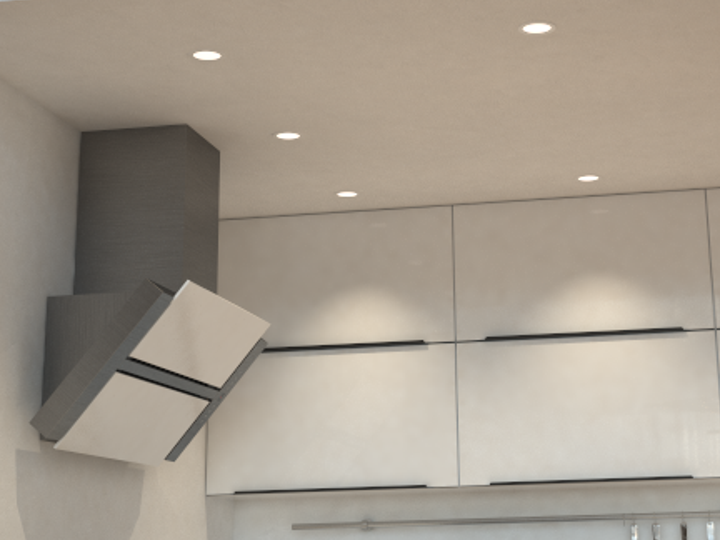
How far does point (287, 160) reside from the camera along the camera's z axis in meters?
4.51

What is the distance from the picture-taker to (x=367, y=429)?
499 centimetres

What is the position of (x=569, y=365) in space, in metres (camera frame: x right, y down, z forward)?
(0.69, 0.31, 4.87)

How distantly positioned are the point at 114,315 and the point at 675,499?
2.15 meters

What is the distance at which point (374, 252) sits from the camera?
16.7 ft

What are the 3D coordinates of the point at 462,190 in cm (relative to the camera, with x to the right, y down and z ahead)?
(34, -26, 489)

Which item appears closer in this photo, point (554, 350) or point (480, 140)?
point (480, 140)

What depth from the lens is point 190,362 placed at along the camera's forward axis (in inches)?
164

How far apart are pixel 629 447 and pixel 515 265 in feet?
2.32

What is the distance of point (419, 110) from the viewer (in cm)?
402

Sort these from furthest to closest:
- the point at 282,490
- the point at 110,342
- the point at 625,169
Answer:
the point at 282,490
the point at 625,169
the point at 110,342

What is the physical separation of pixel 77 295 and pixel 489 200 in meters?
1.64

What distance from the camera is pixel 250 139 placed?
14.0 feet

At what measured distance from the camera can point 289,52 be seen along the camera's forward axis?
3.55m

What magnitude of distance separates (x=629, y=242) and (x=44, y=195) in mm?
1974

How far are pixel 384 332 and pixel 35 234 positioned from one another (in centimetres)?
150

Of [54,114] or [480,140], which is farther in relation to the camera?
[480,140]

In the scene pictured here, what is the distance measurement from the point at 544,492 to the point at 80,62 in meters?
2.37

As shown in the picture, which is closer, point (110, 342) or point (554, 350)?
point (110, 342)

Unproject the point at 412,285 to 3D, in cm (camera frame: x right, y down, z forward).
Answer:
(18, 5, 505)

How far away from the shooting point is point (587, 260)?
492 cm

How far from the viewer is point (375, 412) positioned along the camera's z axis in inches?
197

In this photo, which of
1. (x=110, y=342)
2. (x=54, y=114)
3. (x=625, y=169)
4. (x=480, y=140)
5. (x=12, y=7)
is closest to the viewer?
(x=12, y=7)
